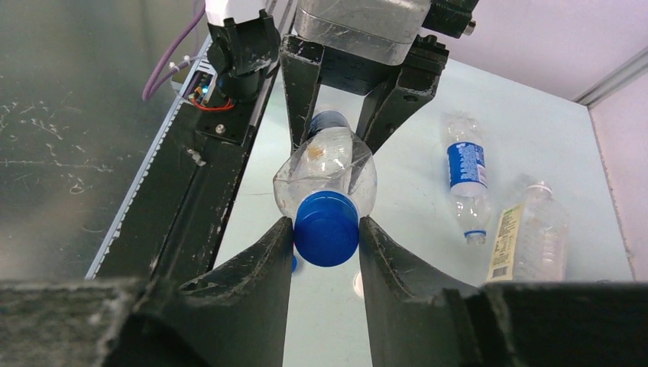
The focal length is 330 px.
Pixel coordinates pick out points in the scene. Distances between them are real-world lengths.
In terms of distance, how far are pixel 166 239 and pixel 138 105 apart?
214 mm

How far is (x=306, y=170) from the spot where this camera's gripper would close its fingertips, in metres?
0.046

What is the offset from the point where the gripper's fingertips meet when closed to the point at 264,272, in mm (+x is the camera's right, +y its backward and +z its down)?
(-15, 64, 5)

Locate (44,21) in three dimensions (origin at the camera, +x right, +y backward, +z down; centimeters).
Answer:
(-44.0, -50.8, -25.3)

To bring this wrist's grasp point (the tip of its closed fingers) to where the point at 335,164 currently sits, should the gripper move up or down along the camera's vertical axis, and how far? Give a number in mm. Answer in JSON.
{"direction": "up", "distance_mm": 29}

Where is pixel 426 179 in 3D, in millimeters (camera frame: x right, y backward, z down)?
(169, -563, -8)

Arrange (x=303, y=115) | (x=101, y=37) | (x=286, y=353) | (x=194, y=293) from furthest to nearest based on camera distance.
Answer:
(x=101, y=37)
(x=286, y=353)
(x=303, y=115)
(x=194, y=293)

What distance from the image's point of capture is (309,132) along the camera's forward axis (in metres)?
0.222

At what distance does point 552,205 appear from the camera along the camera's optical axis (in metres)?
0.518

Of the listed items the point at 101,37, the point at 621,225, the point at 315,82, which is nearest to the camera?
the point at 315,82

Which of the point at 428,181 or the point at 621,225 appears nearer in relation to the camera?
the point at 428,181

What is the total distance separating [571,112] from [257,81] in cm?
71.2

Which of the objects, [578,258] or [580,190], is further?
[580,190]

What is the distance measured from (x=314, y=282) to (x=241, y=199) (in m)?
0.154

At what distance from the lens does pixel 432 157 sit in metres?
0.587

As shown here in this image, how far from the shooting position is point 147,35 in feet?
1.794

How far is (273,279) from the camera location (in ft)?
0.297

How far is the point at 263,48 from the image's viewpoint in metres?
0.436

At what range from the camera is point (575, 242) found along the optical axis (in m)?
0.587

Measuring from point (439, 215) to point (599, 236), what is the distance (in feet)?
1.103

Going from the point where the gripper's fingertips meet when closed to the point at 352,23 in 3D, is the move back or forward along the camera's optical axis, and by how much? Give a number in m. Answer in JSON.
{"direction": "back", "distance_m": 0.040}

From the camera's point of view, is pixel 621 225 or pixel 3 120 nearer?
pixel 3 120

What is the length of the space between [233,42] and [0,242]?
355 millimetres

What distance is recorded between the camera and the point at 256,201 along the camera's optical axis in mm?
473

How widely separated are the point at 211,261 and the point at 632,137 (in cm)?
84.1

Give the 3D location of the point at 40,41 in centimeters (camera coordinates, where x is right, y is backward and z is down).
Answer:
(-43.2, -49.1, -21.4)

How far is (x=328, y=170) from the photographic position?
18.0 centimetres
